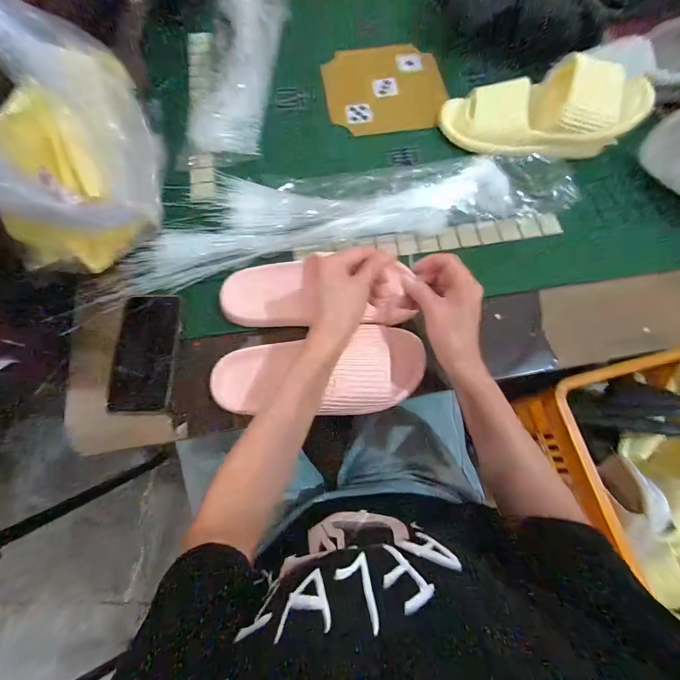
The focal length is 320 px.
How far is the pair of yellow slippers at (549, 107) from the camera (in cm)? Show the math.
Edges: (460, 147), (648, 80)
Actual span ≈ 29.9 cm
Apparent span = sqrt((648 - 460)^2 + (147 - 80)^2) = 200 px
Depth = focal length * actual span / apparent span = 320 * 29.9 / 200 = 47.8 cm
